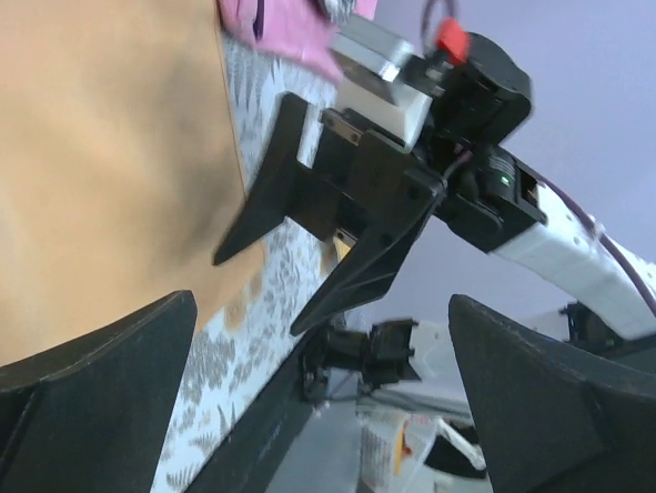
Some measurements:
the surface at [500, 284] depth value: 0.82 m
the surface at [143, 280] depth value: 0.27 m
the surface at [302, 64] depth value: 0.48 m
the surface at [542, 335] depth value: 0.10 m
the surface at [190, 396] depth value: 0.33 m
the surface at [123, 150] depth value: 0.24 m
